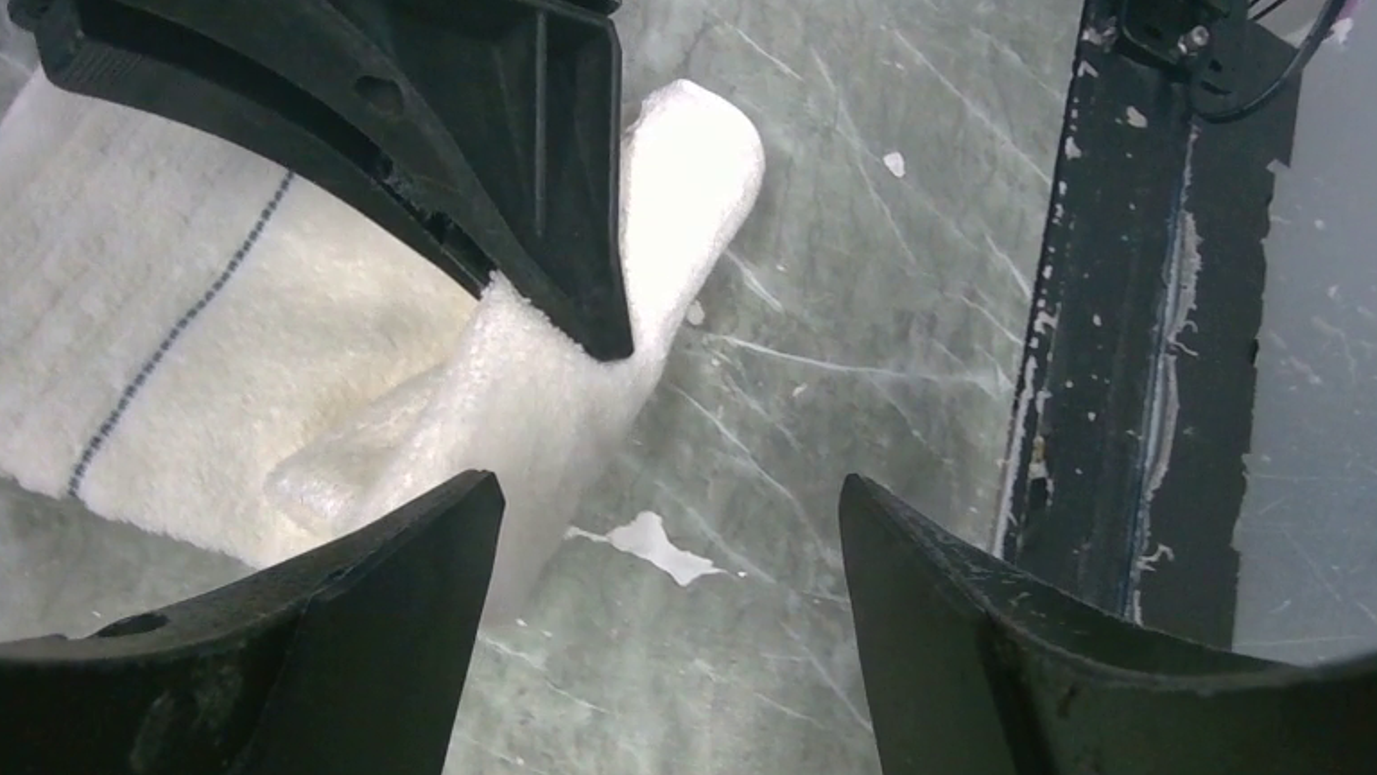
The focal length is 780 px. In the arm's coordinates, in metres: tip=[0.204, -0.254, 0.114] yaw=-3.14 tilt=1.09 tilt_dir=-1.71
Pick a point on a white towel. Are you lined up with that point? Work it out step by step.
White towel: at (233, 375)
Going straight down, the gripper lands at: (595, 514)
Gap right in the picture ≈ -0.101 m
Gap up in the picture ≈ 0.033 m
Picture right, in the arm's axes = (cos(yaw), sin(yaw)) = (cos(-3.14), sin(-3.14)) = (-1.000, -0.002)
Picture up, in the arm's axes = (-sin(yaw), cos(yaw)) = (0.002, -1.000)
Move = gap right × picture right + gap up × picture up = -0.101 × (-1.000, -0.002) + 0.033 × (0.002, -1.000) = (0.101, -0.033) m
New position = tip + move = (0.204, -0.254) + (0.101, -0.033) = (0.305, -0.287) m
Length of the move = √(0.101² + (-0.033)²) = 0.106 m
Lined up (within 0.02 m)? 0.106 ≥ 0.02, so no
